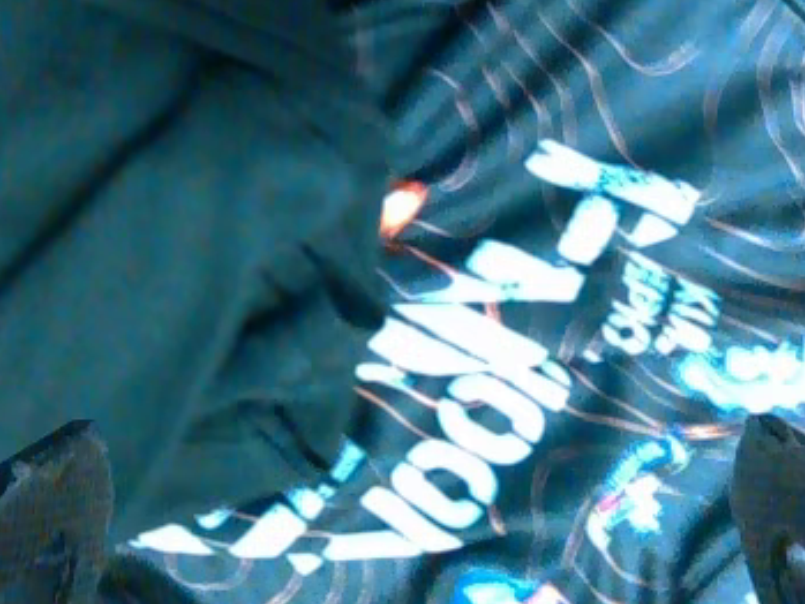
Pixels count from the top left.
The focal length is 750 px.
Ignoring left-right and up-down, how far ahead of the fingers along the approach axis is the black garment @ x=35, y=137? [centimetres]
14.1 cm

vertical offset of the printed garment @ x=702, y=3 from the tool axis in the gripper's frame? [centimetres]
3.3 cm up

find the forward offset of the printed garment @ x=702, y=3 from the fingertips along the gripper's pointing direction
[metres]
0.159 m

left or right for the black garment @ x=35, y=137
Left

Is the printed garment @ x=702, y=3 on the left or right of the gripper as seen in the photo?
Right

